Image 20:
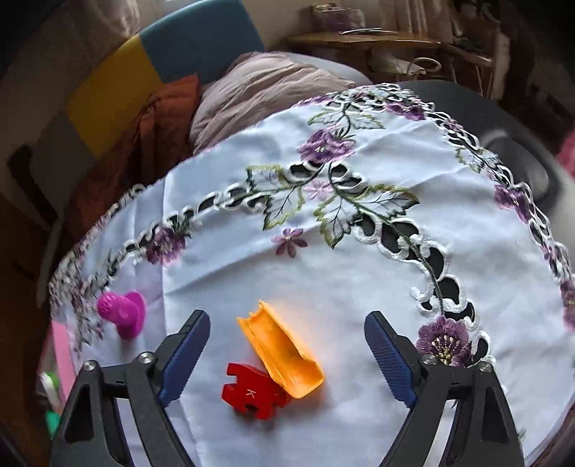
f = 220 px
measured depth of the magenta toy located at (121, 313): 171 millimetres
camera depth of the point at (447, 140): 191 millimetres
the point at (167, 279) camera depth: 200 millimetres
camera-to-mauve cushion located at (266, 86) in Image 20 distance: 351 millimetres
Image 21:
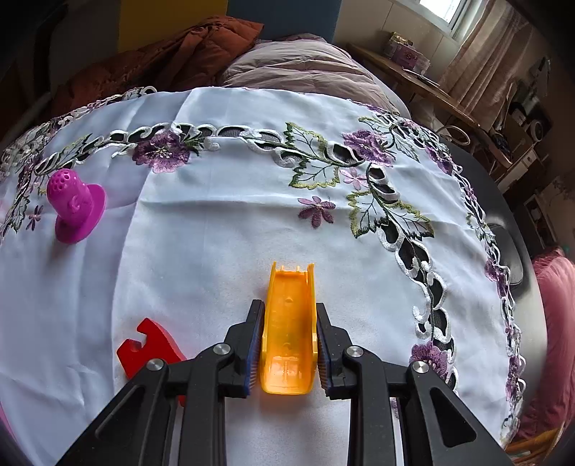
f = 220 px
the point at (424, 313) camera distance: 140 millimetres
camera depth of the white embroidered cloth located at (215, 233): 136 millimetres
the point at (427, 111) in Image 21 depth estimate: 609 millimetres
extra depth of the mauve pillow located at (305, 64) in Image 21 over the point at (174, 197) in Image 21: 173 millimetres
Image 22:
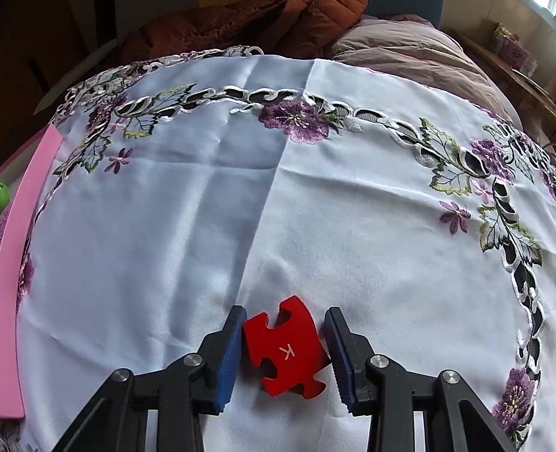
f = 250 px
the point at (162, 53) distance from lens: 390 millimetres
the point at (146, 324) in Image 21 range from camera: 92 millimetres
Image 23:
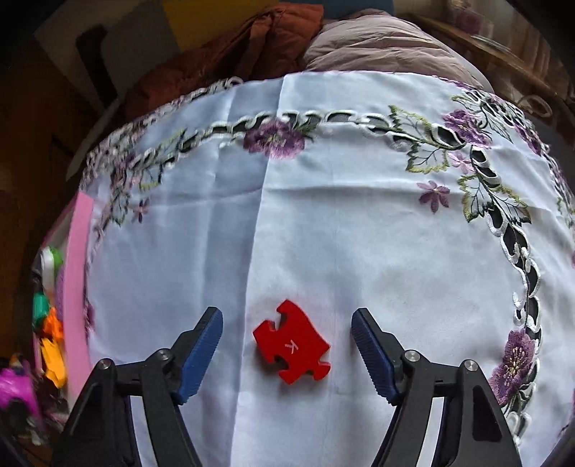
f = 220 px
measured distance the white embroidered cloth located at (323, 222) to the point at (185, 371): 119 millimetres
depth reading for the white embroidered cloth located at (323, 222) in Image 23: 146 millimetres
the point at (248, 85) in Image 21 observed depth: 313 millimetres
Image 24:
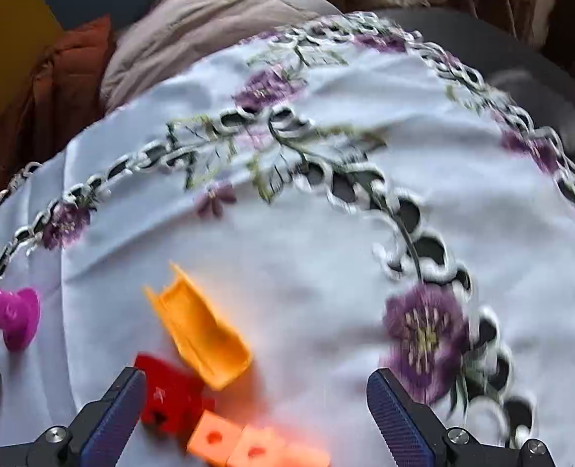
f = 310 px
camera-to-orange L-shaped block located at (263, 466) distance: 97 millimetres
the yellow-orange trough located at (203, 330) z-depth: 141 millimetres
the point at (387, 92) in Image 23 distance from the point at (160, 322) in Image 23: 320 millimetres
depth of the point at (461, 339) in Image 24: 130 millimetres
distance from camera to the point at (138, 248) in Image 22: 135 millimetres
